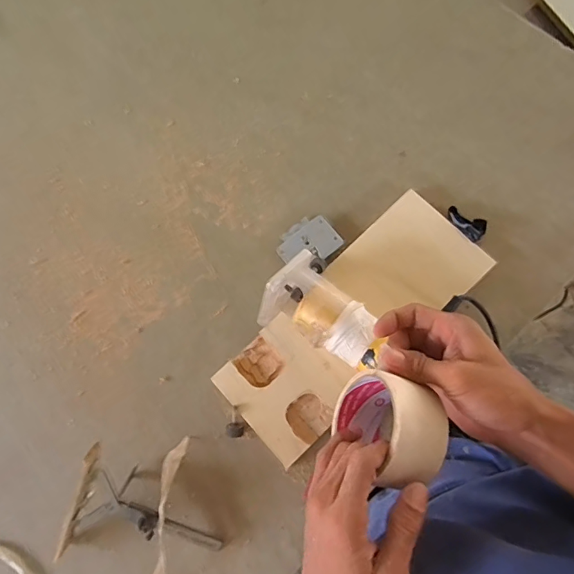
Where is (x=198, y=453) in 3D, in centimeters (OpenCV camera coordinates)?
(-11.6, 21.8, 59.3)

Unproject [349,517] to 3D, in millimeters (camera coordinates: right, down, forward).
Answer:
(43, 159, 314)

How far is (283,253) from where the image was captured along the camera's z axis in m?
0.63

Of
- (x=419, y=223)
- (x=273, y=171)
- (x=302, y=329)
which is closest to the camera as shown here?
(x=302, y=329)

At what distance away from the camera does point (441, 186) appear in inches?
24.83

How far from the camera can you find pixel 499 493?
402 mm

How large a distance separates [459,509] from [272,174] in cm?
48.3

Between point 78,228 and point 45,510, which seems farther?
point 78,228

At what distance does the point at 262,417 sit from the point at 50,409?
0.30m

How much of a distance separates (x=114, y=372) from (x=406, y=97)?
22.91 inches

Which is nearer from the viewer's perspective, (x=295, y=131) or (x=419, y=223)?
(x=419, y=223)

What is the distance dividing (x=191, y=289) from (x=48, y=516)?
1.133 ft

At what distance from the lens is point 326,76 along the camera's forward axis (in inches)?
27.35

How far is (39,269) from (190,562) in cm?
45.9

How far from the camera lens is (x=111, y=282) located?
2.171ft

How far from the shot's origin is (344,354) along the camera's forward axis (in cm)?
53.1

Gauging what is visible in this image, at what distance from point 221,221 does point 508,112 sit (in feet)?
1.45

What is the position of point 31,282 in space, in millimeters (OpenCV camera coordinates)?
(-378, -7, 673)

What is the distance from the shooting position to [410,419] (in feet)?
1.13

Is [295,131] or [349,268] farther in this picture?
[295,131]

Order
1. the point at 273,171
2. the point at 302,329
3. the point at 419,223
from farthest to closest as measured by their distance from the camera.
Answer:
the point at 273,171
the point at 419,223
the point at 302,329

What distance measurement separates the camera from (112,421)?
24.08 inches

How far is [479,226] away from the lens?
60.3cm
